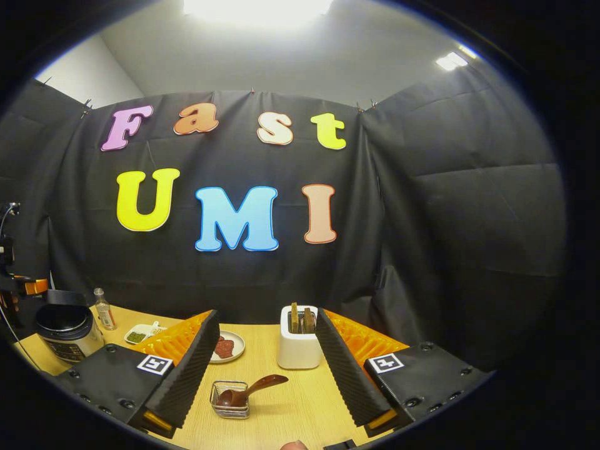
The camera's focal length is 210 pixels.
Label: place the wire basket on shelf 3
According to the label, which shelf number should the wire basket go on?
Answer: Shelf 3
Which one is more in the foreground, the surface at x=230, y=242 or the white chopstick holder at x=298, y=347?
Answer: The white chopstick holder at x=298, y=347.
depth check: the surface at x=332, y=174 vs the surface at x=423, y=156, which is farther
Answer: The surface at x=332, y=174.
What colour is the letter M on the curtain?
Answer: The letter M is blue.
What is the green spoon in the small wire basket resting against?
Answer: The spoon in the wire basket is brown, not green, and it rests on the basket's rim.
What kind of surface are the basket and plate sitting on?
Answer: A light wood-coloured tabletop
What's the distance from my viewpoint to the surface at x=344, y=168 (mm)?
Answer: 993 mm.
